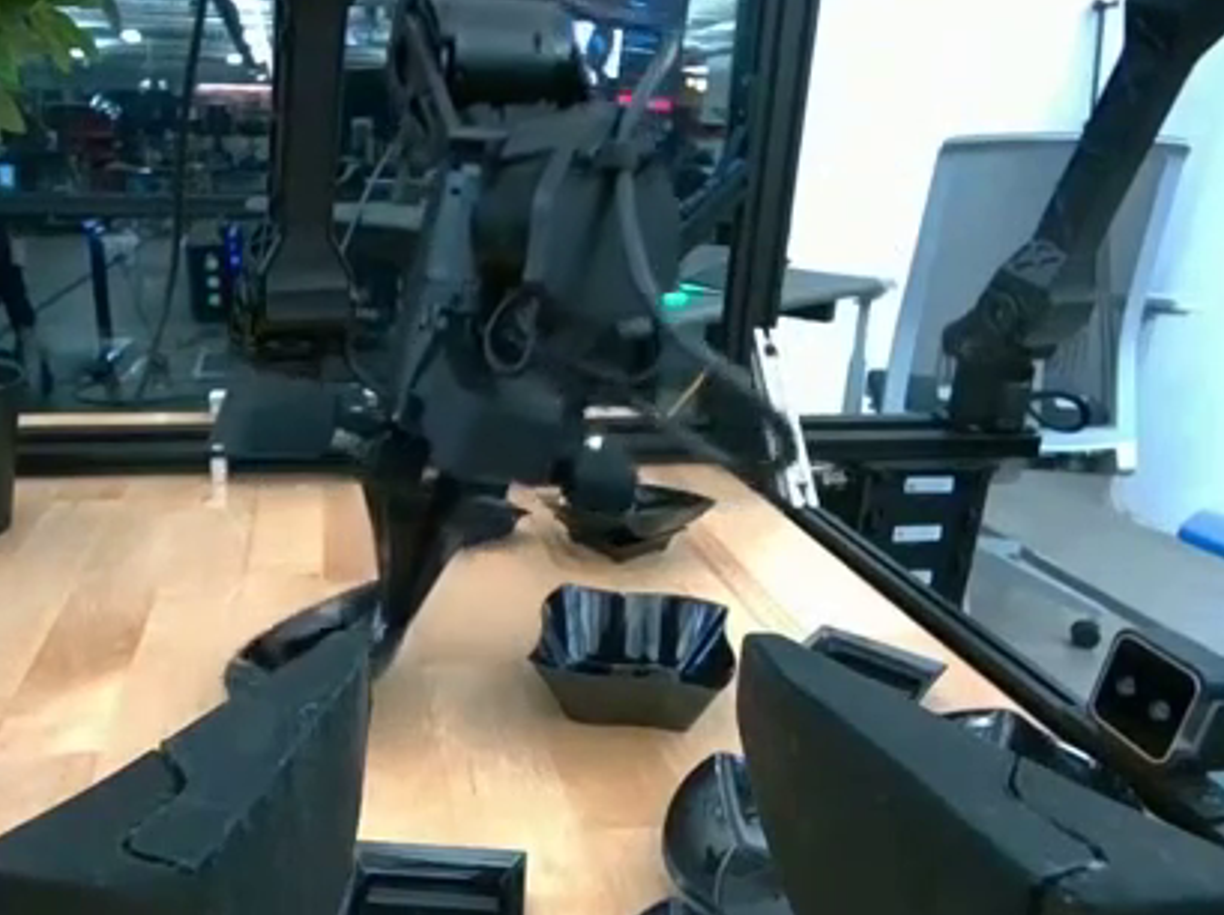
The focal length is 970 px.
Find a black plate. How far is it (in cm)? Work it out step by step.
Location: (626, 536)
Edges: (569, 534), (707, 510)
Span in pixels = sqrt((707 - 569)^2 + (534 - 510)^2) = 140 px
True span ≈ 9.0 cm
Distance from the camera = focal length * true span / span in pixels = 970 * 9.0 / 140 = 62.4 cm
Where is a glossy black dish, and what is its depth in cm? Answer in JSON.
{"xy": [632, 659], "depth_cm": 45.6}
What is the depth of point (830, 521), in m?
0.683
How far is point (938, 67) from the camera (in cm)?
246.9
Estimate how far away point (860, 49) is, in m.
2.461
